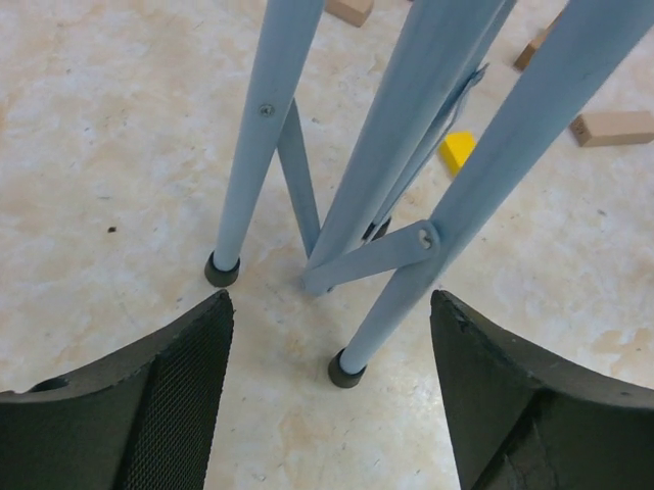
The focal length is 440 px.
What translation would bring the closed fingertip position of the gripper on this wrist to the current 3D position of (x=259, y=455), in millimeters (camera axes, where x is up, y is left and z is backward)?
(-92, 38, -84)

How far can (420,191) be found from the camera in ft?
1.06

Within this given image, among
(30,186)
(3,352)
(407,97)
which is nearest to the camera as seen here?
(407,97)

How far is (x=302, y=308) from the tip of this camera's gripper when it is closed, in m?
0.12

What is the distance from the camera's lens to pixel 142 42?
339 millimetres

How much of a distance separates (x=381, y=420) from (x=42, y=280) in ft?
0.69

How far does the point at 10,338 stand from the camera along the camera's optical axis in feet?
0.78

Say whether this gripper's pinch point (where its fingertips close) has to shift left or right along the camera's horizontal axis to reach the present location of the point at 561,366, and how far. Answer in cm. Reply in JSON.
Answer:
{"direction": "right", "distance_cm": 4.4}

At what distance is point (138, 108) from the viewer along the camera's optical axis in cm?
31.3

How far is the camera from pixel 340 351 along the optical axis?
0.25 meters

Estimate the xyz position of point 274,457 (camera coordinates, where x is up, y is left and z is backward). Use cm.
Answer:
(-11.3, 2.8, -23.4)

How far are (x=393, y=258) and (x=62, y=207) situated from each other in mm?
221

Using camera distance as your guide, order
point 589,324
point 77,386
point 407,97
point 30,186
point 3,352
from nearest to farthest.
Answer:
point 77,386 → point 407,97 → point 3,352 → point 30,186 → point 589,324

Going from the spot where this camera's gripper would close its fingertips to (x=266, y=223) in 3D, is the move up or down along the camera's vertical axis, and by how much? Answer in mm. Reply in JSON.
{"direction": "up", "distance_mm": 34}

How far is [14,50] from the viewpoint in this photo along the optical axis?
1.040 feet

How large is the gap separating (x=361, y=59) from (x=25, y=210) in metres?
0.27

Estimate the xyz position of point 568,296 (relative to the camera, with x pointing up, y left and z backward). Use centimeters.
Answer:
(-3.6, -16.9, -30.5)

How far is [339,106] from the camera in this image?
0.34m

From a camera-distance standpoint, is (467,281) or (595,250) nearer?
(467,281)

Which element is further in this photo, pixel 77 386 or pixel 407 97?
pixel 407 97

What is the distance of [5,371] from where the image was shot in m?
0.23

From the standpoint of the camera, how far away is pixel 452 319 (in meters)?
0.12

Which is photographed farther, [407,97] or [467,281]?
[467,281]

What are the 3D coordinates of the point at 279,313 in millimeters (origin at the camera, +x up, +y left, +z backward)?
(-42, 29, -267)

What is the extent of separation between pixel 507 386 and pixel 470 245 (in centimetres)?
23.6

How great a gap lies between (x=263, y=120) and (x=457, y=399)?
117 mm

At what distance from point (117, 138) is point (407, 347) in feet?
0.78
